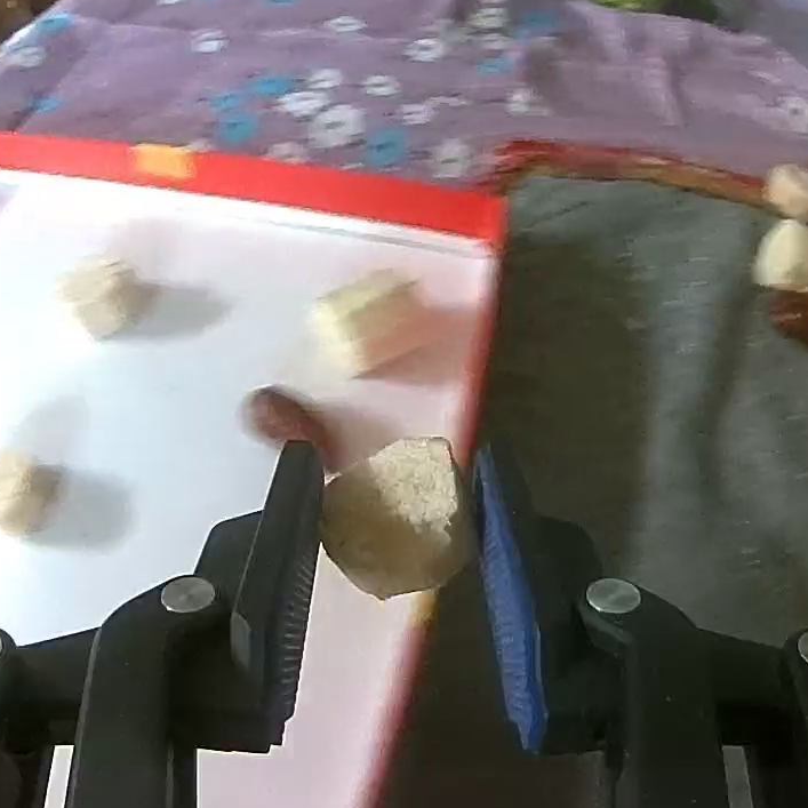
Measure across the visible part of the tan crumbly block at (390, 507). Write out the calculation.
True size: about 2.4 cm
Edges: (376, 452), (411, 591)
Size in pixels = sqrt((411 - 376)^2 + (591 - 452)^2) = 143 px
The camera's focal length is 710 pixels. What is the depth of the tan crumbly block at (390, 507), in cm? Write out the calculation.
Depth = focal length * true size / size in pixels = 710 * 2.4 / 143 = 11.9 cm
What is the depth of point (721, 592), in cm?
17.8
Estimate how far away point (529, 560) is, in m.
0.087
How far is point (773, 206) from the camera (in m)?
0.286
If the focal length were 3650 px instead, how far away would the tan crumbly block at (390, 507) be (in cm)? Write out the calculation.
Depth = focal length * true size / size in pixels = 3650 * 2.4 / 143 = 61.3 cm
